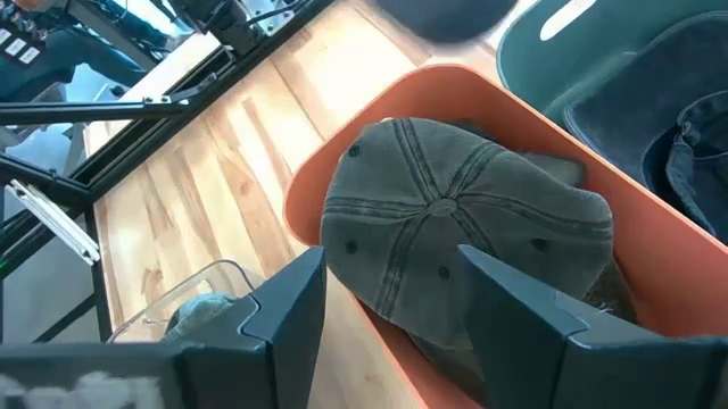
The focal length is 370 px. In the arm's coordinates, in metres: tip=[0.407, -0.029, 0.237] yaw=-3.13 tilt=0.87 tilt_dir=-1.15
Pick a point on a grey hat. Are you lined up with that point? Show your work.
Grey hat: pixel (455, 233)
Going straight down, the gripper lands at: (500, 333)
Offset right in the image ≈ -0.004 m
Offset up in the image ≈ 0.049 m
Image right, in the arm's axes = (cos(yaw), sin(yaw)) = (cos(-3.13), sin(-3.13)) = (-1.000, -0.012)
Image up, in the arm's axes = (-sin(yaw), cos(yaw)) = (0.012, -1.000)
Move = offset right × image right + offset up × image up = -0.004 × (-1.000, -0.012) + 0.049 × (0.012, -1.000) = (0.005, -0.049) m
Target = tip + move = (0.407, -0.029) + (0.005, -0.049) = (0.412, -0.078) m
Distance to move = √(0.005² + (-0.049)²) = 0.049 m
Lined up (within 0.02 m)? 0.049 ≥ 0.02, so no
